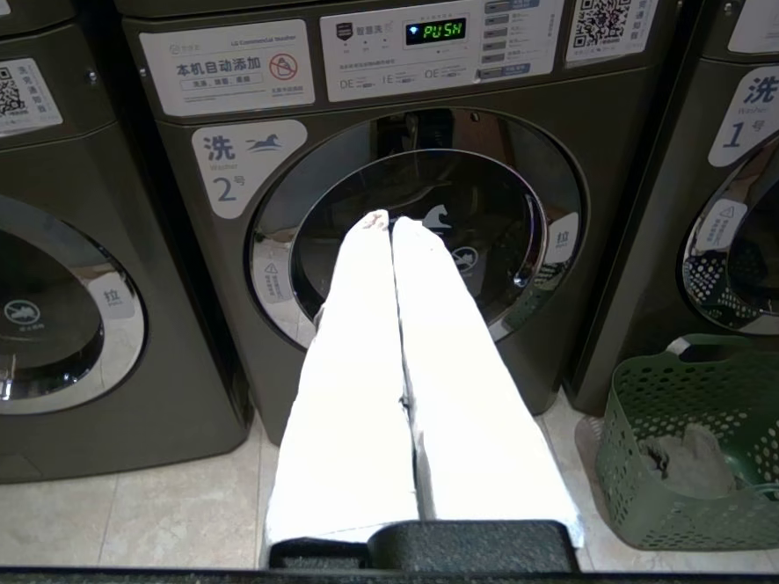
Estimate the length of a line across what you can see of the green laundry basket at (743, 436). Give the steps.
Real size ≈ 41.1 cm
Edge pixels: (743, 338), (743, 550)
Apparent size = 550 - 338 = 212 px
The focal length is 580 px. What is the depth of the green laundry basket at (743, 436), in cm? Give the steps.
Depth = focal length * real size / apparent size = 580 * 41.1 / 212 = 112.4 cm
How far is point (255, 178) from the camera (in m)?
0.808
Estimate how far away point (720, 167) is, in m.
0.849
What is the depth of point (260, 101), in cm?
72.6
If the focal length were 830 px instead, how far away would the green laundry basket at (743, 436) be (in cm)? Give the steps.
Depth = focal length * real size / apparent size = 830 * 41.1 / 212 = 160.9 cm
